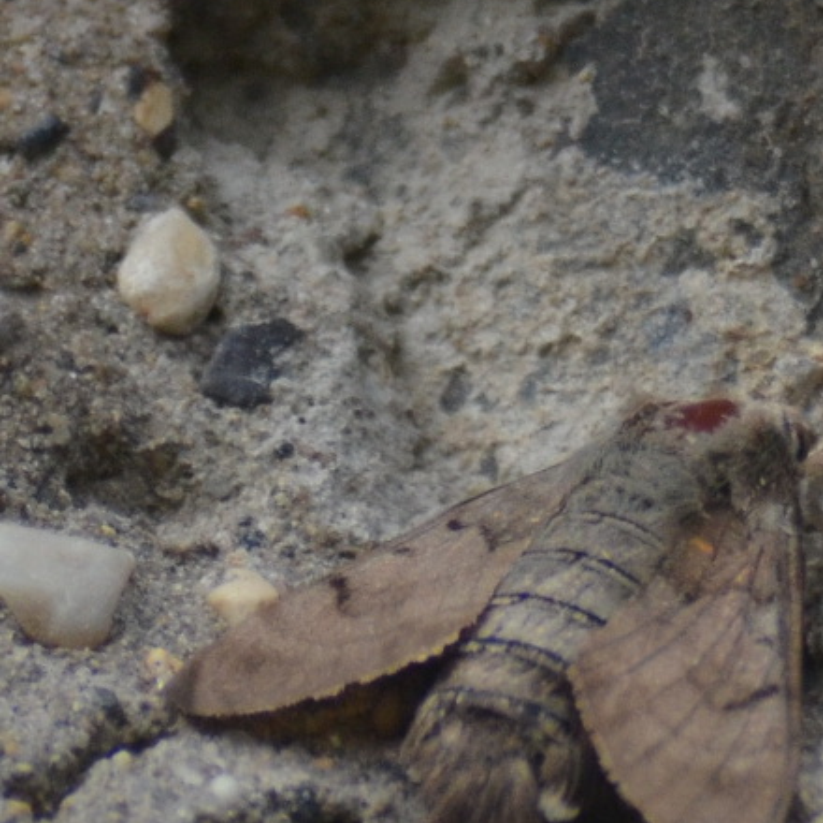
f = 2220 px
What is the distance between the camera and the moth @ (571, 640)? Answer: That's 98 millimetres.
